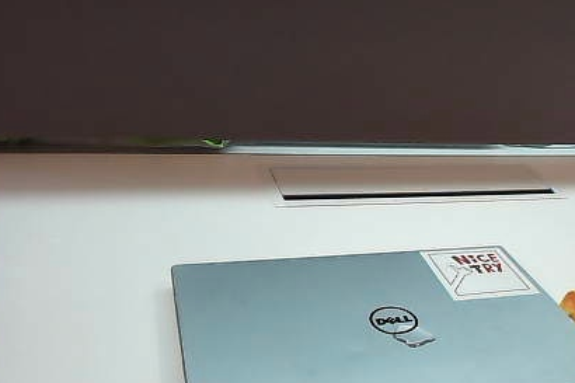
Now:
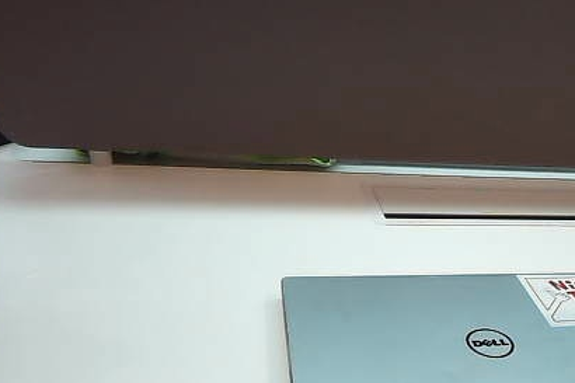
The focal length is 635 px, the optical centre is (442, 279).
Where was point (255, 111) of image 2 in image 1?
[137, 91]
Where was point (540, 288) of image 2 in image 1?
[443, 263]
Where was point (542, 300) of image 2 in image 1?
[445, 276]
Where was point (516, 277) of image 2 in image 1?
[420, 253]
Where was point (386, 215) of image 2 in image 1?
[286, 197]
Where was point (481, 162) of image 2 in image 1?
[383, 140]
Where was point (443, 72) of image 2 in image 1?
[337, 48]
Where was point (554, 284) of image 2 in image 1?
[457, 258]
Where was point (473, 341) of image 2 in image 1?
[376, 319]
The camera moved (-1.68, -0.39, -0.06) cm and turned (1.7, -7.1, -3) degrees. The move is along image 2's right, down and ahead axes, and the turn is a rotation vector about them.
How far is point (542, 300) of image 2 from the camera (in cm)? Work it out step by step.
Match in image 1: (445, 276)
Lens distortion: small
With the camera's turn undone = (445, 276) rotated by (-1.7, 7.1, 3) degrees = (524, 297)
Disparity in x = 524 - 542 = -18 px
Pixels from centre = 524 - 442 = 82 px
Depth = (focal length * move right - pixels from centre * move ahead) / disparity = (635 * (-1.68) - 82 * (-0.06)) / (-18) = (-1066.8 - (-4.92)) / (-18) = -1061.88 / (-18) = 59.0 cm
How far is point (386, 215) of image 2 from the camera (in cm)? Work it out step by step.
Match in image 1: (286, 197)
Lens distortion: small
With the camera's turn undone = (286, 197) rotated by (-1.7, 7.1, 3) degrees = (372, 212)
Disparity in x = 372 - 386 = -14 px
Pixels from centre = 372 - 442 = -70 px
Depth = (focal length * move right - pixels from centre * move ahead) / disparity = (635 * (-1.68) - (-70) * (-0.06)) / (-14) = (-1066.8 - 4.2) / (-14) = -1071 / (-14) = 76.5 cm
